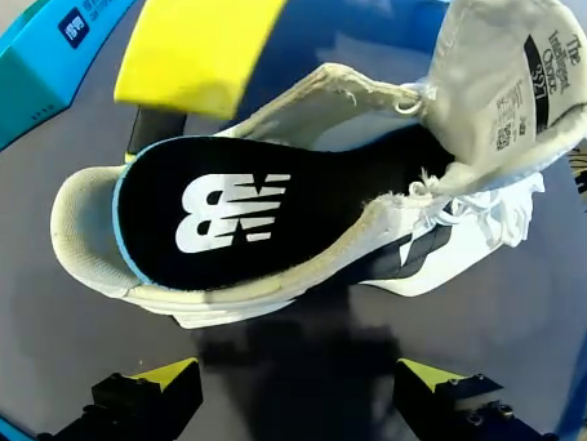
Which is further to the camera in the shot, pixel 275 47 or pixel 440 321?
pixel 275 47

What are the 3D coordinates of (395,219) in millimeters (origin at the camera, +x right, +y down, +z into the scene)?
(32, -1, 82)

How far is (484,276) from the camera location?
0.578 feet

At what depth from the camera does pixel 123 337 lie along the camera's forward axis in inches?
6.47

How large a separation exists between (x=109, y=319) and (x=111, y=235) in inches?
5.41

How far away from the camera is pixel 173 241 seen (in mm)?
89

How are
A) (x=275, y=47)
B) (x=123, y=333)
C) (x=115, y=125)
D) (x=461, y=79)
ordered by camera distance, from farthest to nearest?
(x=275, y=47) > (x=115, y=125) > (x=123, y=333) > (x=461, y=79)

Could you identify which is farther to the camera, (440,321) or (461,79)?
(440,321)

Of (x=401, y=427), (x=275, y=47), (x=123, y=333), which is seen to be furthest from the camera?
(x=275, y=47)

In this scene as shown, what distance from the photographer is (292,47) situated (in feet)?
0.813

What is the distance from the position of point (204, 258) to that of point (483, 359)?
21.4cm

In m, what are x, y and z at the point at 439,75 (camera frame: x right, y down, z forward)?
(0.057, -0.061, 0.087)

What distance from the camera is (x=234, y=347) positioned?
16.4 centimetres

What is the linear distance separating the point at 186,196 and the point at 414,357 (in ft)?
0.573

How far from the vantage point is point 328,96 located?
0.095 metres

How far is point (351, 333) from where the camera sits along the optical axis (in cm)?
16.6

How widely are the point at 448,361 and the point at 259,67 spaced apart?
0.992 feet

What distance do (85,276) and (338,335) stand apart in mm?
150

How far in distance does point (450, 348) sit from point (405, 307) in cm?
5.2

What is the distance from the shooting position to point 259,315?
0.169 metres

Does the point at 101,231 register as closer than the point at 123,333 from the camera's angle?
Yes

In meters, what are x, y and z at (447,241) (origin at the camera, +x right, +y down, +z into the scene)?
(0.083, 0.009, 0.131)

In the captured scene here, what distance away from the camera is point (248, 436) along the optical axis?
14.4cm
